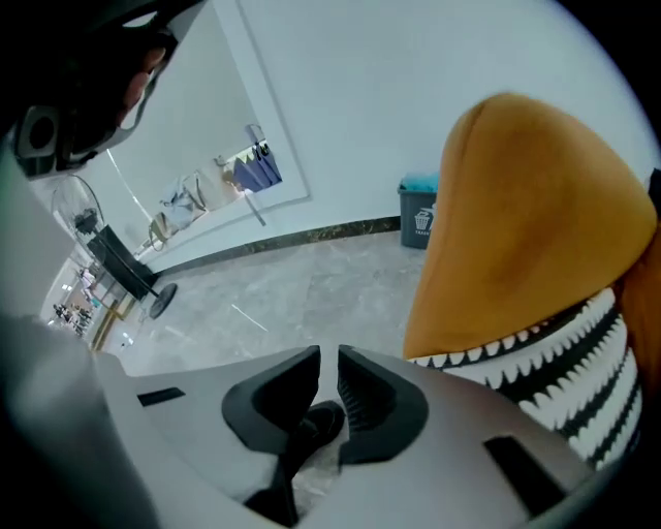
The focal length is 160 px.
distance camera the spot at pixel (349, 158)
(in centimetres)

80.2 centimetres.

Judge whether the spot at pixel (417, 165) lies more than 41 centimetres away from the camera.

Yes.

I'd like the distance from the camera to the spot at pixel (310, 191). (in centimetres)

95.1 centimetres.

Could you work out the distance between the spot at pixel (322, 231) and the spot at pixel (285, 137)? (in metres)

0.661 metres.

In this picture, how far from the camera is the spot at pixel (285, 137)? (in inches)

28.7 inches.

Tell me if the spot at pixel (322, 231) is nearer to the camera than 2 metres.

Yes.

